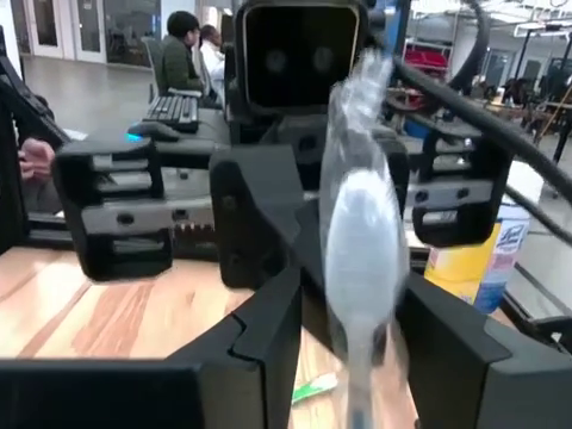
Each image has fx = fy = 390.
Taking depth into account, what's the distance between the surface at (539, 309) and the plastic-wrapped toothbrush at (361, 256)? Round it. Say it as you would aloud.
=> two hundred fifty-seven centimetres
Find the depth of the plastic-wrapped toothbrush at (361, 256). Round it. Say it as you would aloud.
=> eight centimetres
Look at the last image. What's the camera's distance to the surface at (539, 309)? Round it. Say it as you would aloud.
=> two hundred fourteen centimetres
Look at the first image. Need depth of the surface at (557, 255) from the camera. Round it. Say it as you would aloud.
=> two hundred eighty-two centimetres
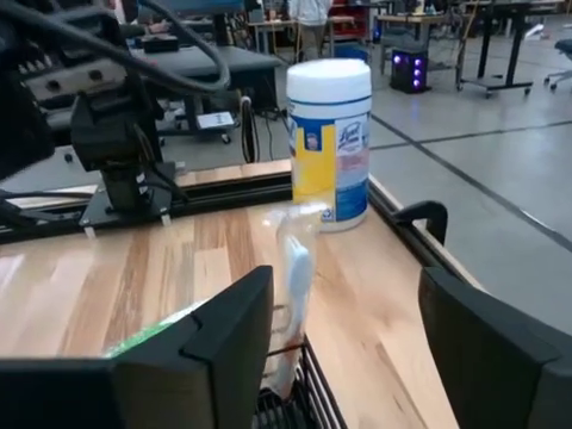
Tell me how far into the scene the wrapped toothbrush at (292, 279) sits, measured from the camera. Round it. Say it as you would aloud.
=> nineteen centimetres
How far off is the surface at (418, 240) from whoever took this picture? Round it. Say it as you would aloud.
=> forty-nine centimetres
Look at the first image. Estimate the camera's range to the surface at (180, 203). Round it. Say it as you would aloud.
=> fifteen centimetres
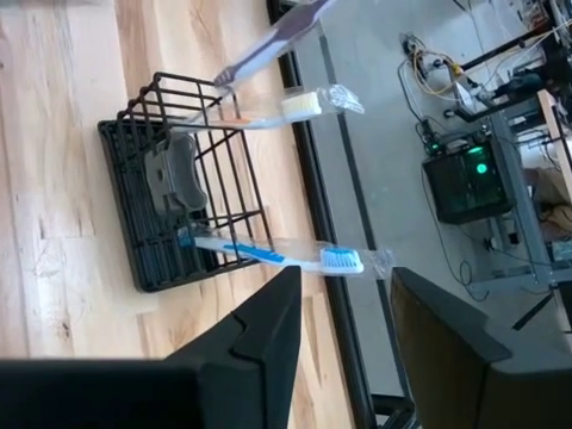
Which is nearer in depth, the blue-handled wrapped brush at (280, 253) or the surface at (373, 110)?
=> the blue-handled wrapped brush at (280, 253)
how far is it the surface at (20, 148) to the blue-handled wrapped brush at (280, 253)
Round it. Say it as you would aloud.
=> twenty-one centimetres
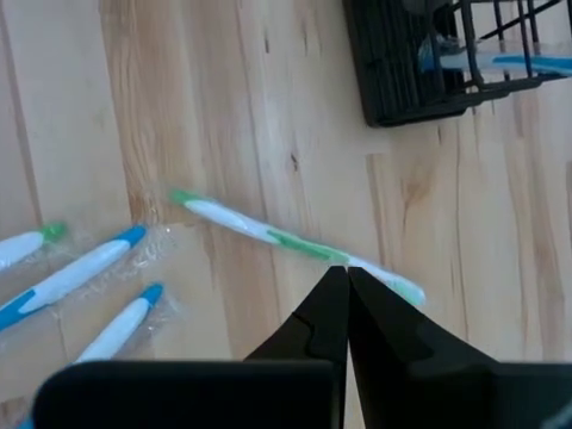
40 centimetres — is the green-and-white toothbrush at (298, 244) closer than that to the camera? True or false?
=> true
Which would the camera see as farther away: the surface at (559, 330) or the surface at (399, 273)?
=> the surface at (559, 330)
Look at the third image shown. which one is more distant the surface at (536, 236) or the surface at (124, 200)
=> the surface at (536, 236)
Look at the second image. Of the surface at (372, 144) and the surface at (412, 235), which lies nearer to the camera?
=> the surface at (412, 235)
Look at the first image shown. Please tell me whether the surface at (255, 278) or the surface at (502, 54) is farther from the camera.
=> the surface at (502, 54)
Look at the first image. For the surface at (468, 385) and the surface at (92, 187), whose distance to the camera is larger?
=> the surface at (92, 187)
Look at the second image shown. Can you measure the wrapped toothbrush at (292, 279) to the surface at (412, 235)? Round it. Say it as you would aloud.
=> thirty-five centimetres
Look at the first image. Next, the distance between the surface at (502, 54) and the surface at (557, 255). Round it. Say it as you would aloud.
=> two hundred ninety-nine centimetres
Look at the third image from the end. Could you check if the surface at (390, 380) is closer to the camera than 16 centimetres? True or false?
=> false
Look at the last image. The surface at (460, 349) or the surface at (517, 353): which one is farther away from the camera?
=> the surface at (517, 353)
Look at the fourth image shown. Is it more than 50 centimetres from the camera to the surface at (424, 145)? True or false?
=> false
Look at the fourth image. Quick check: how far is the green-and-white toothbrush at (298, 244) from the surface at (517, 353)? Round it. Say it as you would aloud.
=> twenty-two centimetres
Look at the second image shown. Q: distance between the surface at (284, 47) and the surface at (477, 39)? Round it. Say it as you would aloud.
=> two hundred sixty-two centimetres
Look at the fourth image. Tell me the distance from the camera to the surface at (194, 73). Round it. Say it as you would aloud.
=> twenty-four centimetres
